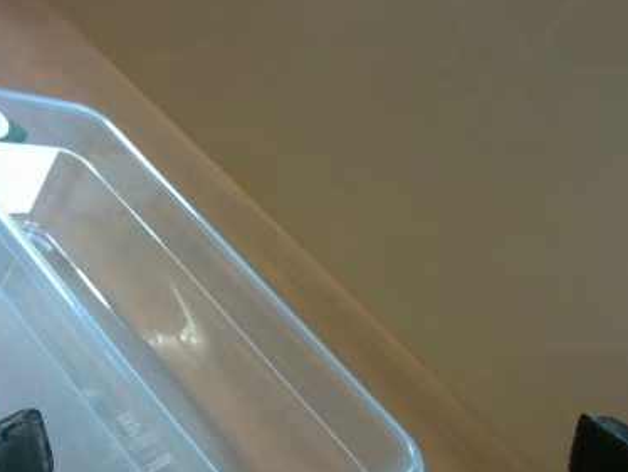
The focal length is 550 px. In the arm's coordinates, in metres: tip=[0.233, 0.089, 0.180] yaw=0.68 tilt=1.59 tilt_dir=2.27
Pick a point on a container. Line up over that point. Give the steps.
Container: pixel (187, 348)
Going straight down, the gripper lands: below the picture
Offset right in the picture ~ 0.011 m
Offset up in the picture ~ 0.254 m
Picture right, in the arm's axes = (cos(yaw), sin(yaw)) = (cos(0.68), sin(0.68)) = (0.778, 0.629)
Picture up, in the arm's axes = (-sin(yaw), cos(yaw)) = (-0.629, 0.778)
Move = offset right * picture right + offset up * picture up = 0.011 * (0.778, 0.629) + 0.254 * (-0.629, 0.778) = (-0.151, 0.205) m
Goal = tip + move = (0.233, 0.089) + (-0.151, 0.205) = (0.082, 0.294) m
Distance to move = sqrt((-0.151)**2 + 0.205**2) = 0.255 m
Lined up to begin with (within 0.02 m)? 0.255 >= 0.02, so no
